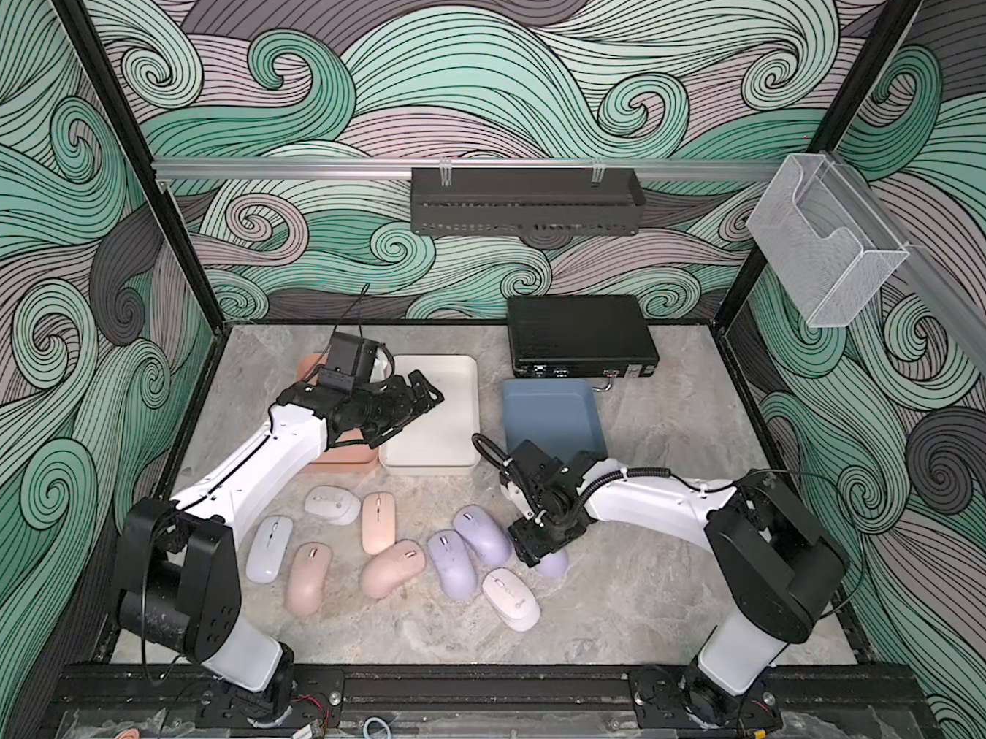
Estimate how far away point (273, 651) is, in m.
0.637
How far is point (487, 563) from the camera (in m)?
0.871
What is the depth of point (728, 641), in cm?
58.1
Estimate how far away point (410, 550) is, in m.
0.873
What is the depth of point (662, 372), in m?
1.137
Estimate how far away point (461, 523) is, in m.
0.905
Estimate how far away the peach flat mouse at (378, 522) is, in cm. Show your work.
Physical size ~ 10.2 cm
Edges: (378, 491), (378, 553)
Size in pixels = 553 - 491 = 62 px
Focal length ~ 530 px
Distance = focal length * physical size / size in pixels = 530 * 10.2 / 62 = 87.2 cm
